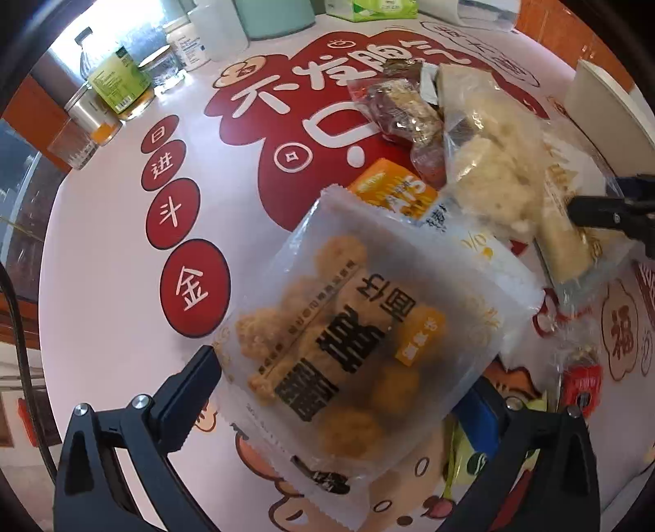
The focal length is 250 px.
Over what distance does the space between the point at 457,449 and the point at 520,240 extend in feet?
0.368

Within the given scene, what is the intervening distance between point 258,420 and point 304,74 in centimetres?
27.6

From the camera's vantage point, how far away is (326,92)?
0.174 m

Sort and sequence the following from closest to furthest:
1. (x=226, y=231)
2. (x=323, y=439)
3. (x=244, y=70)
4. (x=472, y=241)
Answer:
(x=323, y=439) → (x=472, y=241) → (x=226, y=231) → (x=244, y=70)

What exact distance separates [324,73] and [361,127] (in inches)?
3.81

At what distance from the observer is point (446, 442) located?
9.7 cm

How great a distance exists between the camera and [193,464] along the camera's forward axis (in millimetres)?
107

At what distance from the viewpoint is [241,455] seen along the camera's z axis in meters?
0.108

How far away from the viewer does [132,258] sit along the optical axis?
154 mm

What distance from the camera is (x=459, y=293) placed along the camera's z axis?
0.244ft

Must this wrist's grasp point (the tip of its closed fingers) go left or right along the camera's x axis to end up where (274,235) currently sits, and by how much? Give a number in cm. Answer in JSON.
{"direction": "left", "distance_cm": 2.9}

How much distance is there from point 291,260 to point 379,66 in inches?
9.15

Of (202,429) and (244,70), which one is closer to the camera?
(202,429)

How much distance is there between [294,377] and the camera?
81mm

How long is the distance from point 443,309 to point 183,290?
0.465 feet

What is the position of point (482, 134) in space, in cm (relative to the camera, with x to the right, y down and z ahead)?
(7.6, -6.9, 9.0)

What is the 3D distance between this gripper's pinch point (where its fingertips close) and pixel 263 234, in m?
0.070

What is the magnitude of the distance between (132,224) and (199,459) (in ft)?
0.612

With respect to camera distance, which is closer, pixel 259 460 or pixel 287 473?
pixel 287 473

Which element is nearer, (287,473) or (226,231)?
(287,473)

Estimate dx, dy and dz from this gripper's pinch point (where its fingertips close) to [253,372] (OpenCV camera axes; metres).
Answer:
(-0.027, 0.001, -0.044)

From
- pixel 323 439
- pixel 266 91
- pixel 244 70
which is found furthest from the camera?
pixel 244 70

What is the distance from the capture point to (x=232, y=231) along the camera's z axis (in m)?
0.145

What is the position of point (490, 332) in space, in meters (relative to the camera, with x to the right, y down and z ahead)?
(0.054, 0.018, 0.069)

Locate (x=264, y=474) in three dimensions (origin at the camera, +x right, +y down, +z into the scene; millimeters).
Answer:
(-34, 108, 103)

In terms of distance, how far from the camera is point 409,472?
9.5cm

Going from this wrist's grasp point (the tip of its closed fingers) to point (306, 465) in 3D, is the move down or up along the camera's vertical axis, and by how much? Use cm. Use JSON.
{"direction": "down", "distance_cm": 3.2}
